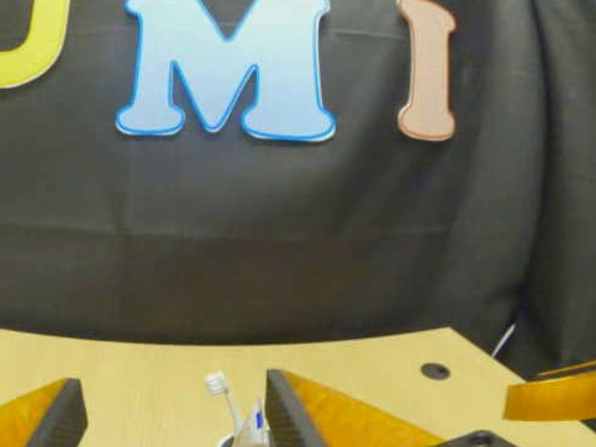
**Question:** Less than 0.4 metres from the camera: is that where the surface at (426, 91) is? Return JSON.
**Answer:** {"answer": false}

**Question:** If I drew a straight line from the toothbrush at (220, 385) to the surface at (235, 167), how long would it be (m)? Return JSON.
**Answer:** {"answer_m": 0.479}

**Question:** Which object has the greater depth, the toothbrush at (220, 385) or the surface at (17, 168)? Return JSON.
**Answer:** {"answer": "surface at (17, 168)"}

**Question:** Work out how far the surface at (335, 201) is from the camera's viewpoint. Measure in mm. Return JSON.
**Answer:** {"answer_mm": 777}

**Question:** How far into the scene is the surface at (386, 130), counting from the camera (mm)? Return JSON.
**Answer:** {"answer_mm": 785}

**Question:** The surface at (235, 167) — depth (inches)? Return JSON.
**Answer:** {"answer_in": 28.2}

